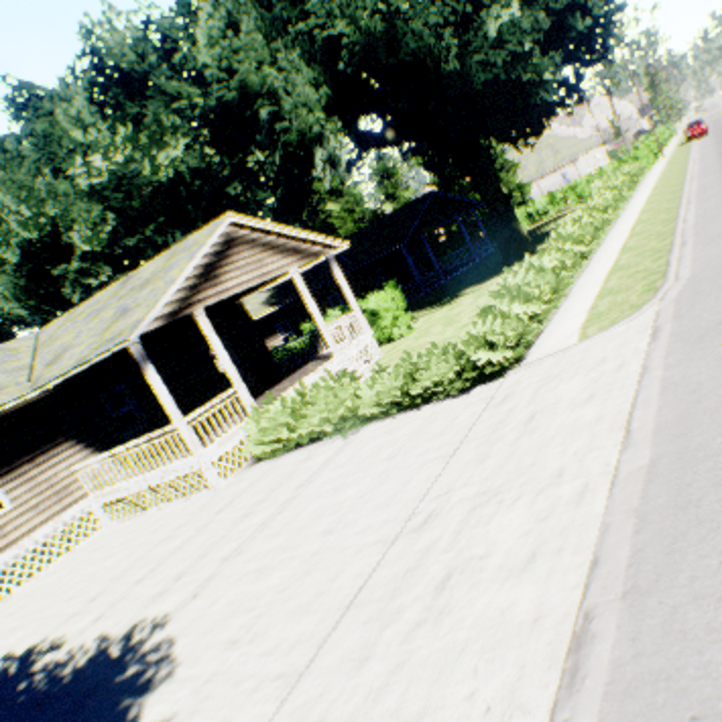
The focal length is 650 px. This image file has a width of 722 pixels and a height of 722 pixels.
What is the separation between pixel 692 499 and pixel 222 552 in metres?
8.98

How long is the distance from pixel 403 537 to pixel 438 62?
19533mm

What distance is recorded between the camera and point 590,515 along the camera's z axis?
23.0 ft

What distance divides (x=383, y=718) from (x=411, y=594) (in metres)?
1.85

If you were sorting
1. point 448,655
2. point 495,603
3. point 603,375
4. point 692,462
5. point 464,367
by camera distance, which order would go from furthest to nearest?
point 464,367 > point 603,375 > point 692,462 > point 495,603 > point 448,655

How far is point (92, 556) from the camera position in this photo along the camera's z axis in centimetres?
1794

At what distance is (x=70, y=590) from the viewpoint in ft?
51.5

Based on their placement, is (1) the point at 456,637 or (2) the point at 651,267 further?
(2) the point at 651,267

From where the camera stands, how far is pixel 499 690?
528 cm

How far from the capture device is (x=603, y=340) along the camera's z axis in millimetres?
12860

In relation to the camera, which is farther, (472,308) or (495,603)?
(472,308)

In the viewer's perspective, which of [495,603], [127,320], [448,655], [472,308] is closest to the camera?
[448,655]

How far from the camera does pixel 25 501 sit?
62.2ft

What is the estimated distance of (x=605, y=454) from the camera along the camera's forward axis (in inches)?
321

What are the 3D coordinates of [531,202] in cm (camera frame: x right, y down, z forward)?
(1461, -1341, 5373)

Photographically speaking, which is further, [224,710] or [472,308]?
[472,308]

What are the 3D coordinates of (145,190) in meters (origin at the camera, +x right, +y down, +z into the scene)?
(-14.34, -11.58, 46.18)

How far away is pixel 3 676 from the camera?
12.4 meters

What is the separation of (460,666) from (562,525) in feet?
6.85

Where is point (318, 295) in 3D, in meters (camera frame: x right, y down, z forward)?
(-2.49, -4.10, 41.70)

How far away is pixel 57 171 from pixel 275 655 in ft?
172

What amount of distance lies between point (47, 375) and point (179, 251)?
204 inches

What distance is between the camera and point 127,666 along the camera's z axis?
9911mm
